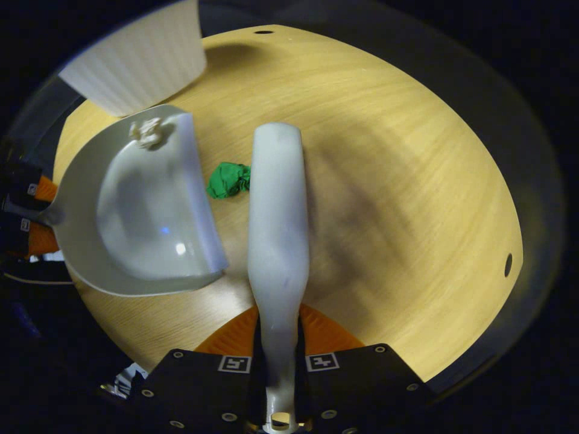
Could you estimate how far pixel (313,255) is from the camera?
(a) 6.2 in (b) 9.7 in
a
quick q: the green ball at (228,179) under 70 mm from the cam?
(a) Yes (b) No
b
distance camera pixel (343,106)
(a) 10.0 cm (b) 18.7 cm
b
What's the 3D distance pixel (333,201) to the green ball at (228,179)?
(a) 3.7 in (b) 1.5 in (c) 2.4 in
a
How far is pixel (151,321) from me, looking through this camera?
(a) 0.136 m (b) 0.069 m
a
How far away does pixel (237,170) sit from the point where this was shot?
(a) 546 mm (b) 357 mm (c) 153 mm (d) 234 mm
c
